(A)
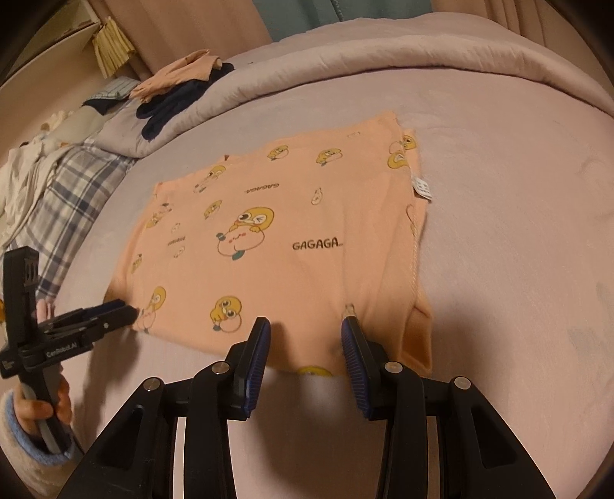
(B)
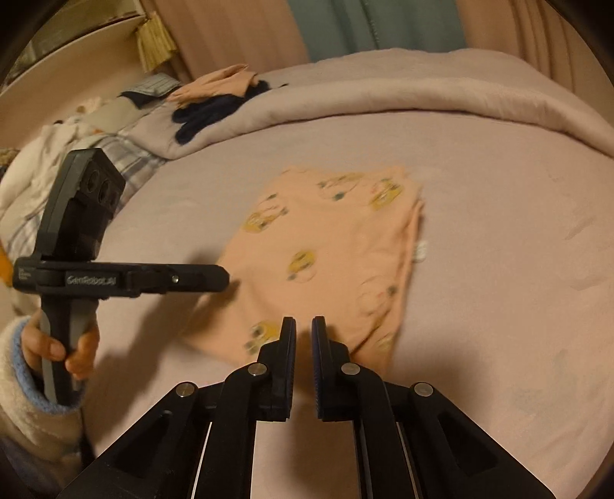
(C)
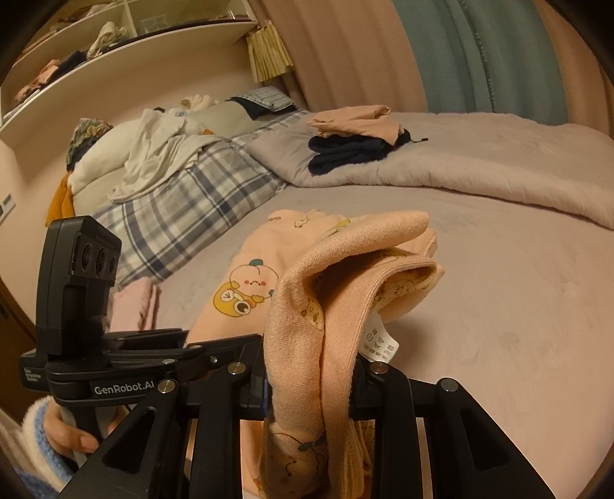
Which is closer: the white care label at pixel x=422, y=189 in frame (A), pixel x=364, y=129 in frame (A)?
The white care label at pixel x=422, y=189 in frame (A).
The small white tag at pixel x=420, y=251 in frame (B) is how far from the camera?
About 0.178 m.
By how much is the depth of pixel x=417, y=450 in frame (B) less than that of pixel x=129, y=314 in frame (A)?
0.130 m.
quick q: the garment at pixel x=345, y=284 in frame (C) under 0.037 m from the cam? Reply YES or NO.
NO.
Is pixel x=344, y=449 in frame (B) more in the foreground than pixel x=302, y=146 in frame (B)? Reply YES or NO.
YES.
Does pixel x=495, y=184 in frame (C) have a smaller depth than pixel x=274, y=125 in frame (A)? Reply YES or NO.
NO.
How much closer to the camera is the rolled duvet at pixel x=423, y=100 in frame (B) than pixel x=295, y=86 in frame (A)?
0.064 m.
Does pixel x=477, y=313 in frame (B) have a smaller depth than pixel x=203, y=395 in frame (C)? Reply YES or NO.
NO.
